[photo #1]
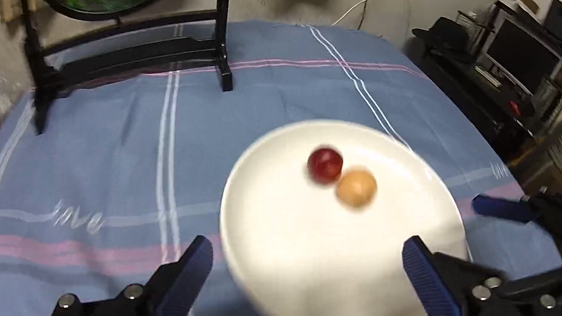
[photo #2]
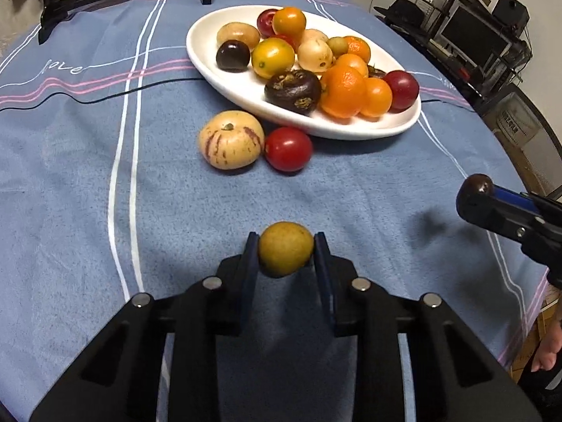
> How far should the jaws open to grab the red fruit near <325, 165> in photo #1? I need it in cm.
About 3.7 cm across.
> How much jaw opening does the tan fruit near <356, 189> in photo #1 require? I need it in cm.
Looks like 4.1 cm.
